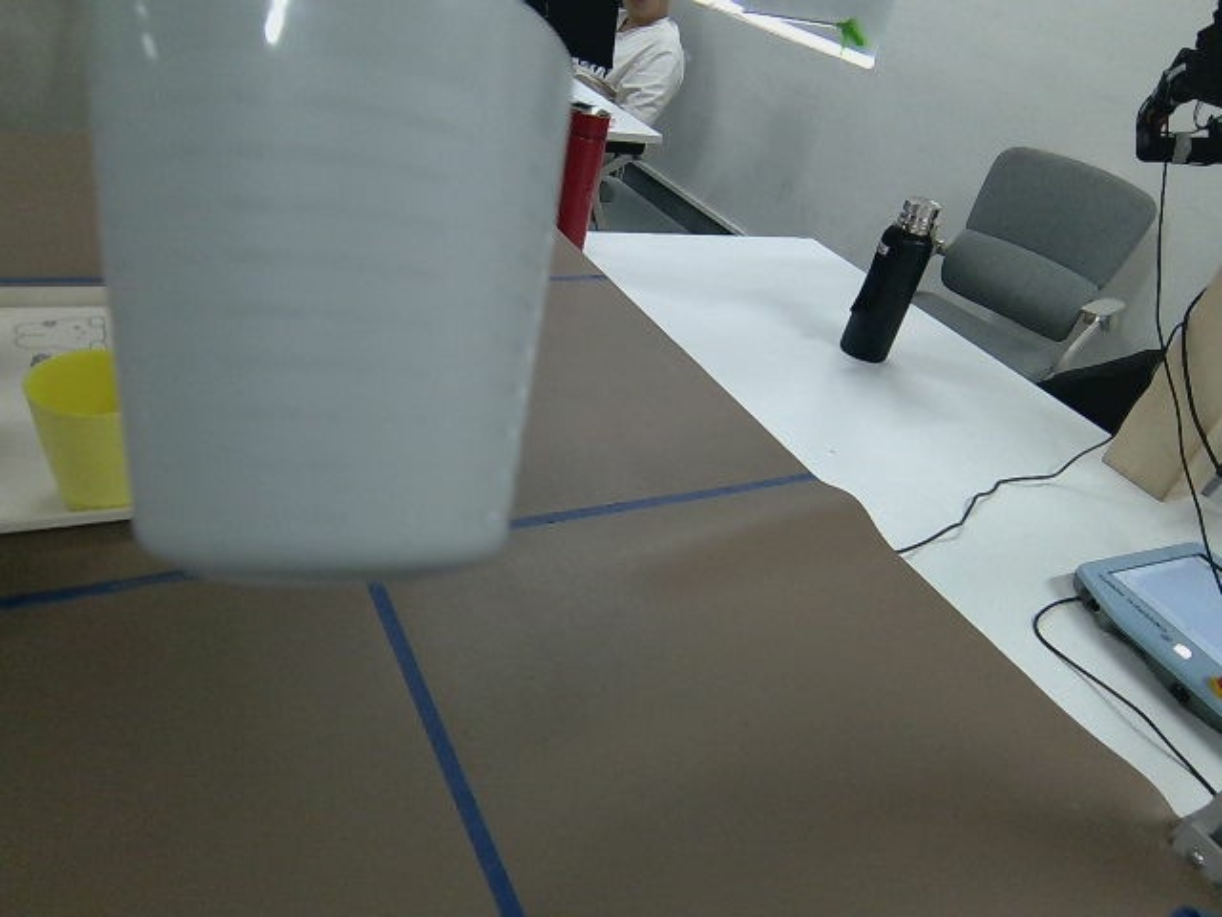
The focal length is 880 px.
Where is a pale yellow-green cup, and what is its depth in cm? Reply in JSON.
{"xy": [69, 386], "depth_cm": 53.9}
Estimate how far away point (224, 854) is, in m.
0.395
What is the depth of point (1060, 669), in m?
0.802
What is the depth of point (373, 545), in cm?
17.8
